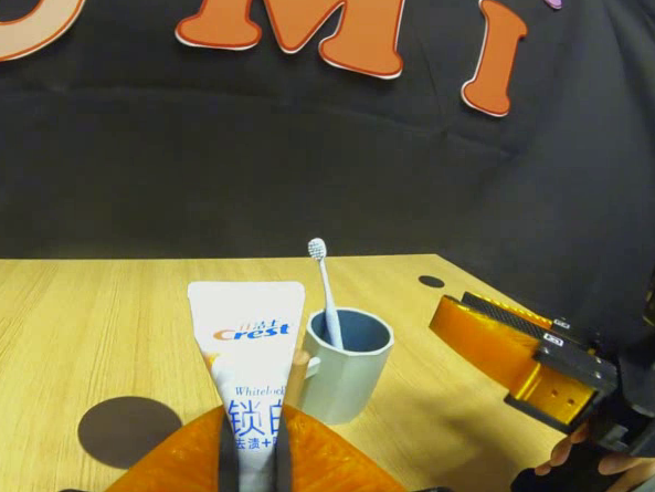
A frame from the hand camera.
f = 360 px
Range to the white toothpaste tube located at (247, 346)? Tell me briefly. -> 11.1 centimetres, roughly.
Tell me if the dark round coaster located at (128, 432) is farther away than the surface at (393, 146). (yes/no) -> no
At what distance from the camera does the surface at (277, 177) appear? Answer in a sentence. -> The surface at (277, 177) sits about 60.7 centimetres away.
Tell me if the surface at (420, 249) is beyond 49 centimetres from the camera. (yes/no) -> yes
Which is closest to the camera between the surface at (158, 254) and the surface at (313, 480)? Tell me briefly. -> The surface at (313, 480), it seems.
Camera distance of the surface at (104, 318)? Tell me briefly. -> 41.3 centimetres or so.
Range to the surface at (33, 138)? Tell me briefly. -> About 38.3 centimetres from the camera.
